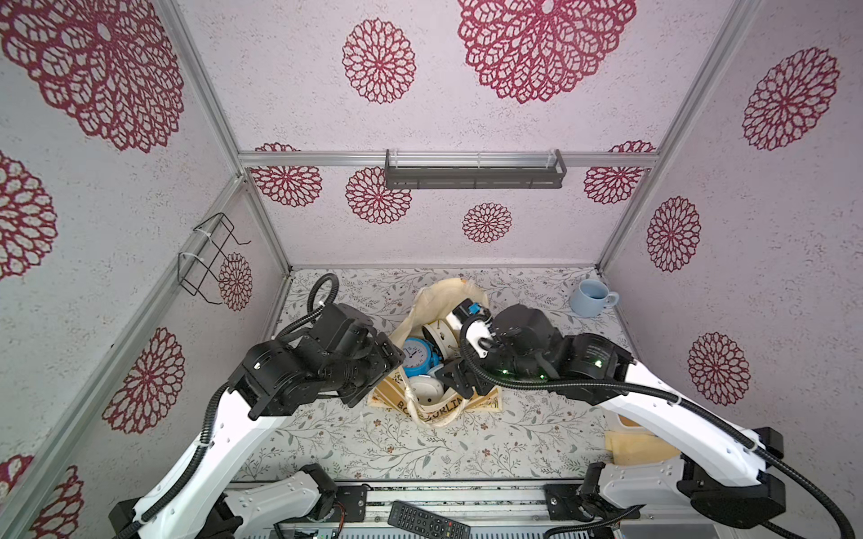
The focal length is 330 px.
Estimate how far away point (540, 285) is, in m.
1.184
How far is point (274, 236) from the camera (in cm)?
115.0
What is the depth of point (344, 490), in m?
0.769
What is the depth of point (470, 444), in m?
0.840
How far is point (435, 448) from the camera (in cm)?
83.4
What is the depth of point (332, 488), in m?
0.661
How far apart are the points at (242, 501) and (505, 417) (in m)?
0.617
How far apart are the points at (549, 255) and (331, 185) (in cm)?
80.7
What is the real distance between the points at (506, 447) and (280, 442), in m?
0.570
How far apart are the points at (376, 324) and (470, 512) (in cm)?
58.0
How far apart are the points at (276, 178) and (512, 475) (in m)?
1.041
